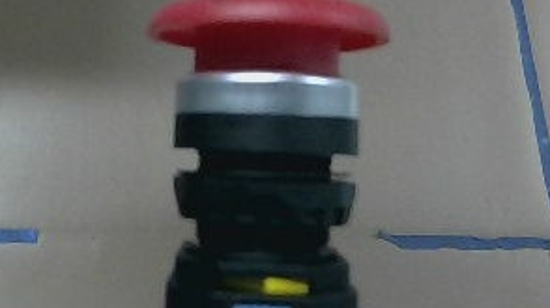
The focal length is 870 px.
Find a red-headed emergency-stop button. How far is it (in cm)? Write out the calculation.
Position in the image: (279, 30)
Edges: (150, 28), (388, 36)
Apparent span = sqrt((388 - 150)**2 + (36 - 28)**2) = 238 px
Real span ~ 4.2 cm
Distance = focal length * real span / apparent span = 870 * 4.2 / 238 = 15.4 cm
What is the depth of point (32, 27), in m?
0.654
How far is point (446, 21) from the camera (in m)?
0.690
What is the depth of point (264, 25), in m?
0.143
